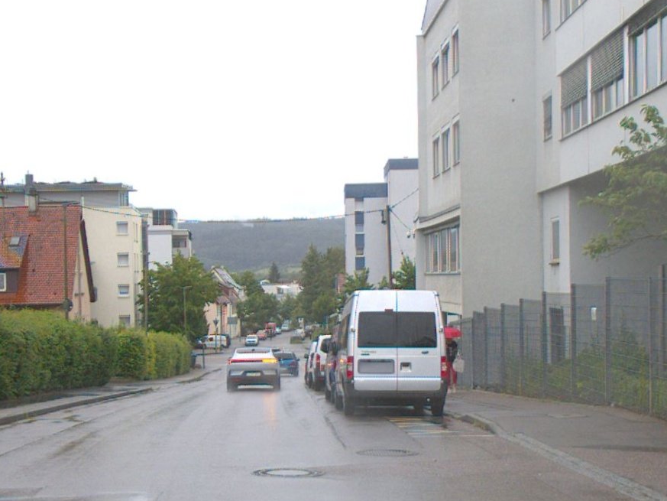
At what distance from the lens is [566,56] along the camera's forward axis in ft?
129

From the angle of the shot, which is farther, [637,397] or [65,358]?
[65,358]

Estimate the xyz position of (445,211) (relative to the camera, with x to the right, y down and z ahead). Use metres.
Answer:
(4.54, -1.49, 50.57)

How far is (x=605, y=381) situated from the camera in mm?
22032

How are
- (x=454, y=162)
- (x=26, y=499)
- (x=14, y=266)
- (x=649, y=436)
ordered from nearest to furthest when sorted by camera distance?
(x=26, y=499), (x=649, y=436), (x=454, y=162), (x=14, y=266)

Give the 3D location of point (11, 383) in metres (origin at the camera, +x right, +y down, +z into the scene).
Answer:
(-8.25, 3.23, 31.02)

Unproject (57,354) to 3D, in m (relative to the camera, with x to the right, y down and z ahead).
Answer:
(-8.53, 3.05, 37.62)

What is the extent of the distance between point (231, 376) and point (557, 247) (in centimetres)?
1261

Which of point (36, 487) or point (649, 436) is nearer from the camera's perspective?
point (36, 487)

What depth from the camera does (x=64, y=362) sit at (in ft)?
127

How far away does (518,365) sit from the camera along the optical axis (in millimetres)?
30081

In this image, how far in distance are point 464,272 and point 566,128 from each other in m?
7.35

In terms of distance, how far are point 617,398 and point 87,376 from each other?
27.0 metres

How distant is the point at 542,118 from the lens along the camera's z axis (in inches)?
1742

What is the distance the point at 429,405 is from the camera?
23958 mm

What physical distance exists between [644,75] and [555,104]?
11.1 m

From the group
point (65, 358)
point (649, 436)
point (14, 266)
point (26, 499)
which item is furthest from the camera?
point (14, 266)

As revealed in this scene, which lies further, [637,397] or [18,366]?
[18,366]

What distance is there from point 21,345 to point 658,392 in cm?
1861

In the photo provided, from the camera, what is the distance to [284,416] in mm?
23213

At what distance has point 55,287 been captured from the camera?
66232mm

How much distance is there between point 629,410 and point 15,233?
5388 cm

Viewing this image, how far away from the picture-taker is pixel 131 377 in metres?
63.8
